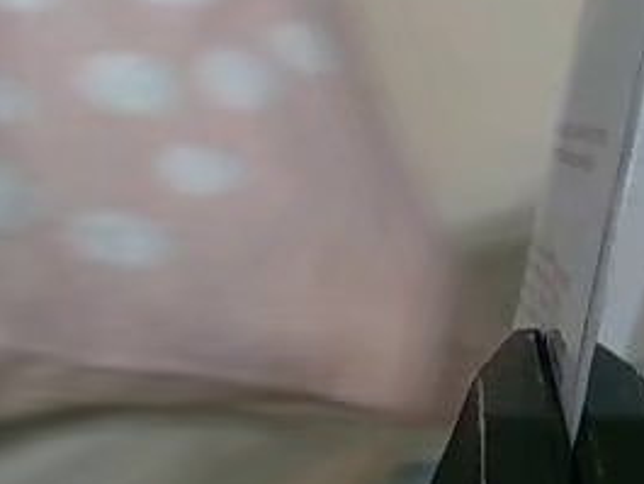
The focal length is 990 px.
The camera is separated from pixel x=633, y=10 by 9 centimeters.
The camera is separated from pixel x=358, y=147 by 23 centimeters.
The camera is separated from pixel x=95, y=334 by 22 centimeters.
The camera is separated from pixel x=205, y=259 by 22 centimeters.
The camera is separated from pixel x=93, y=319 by 22 centimeters.
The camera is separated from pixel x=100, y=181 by 21 centimeters.
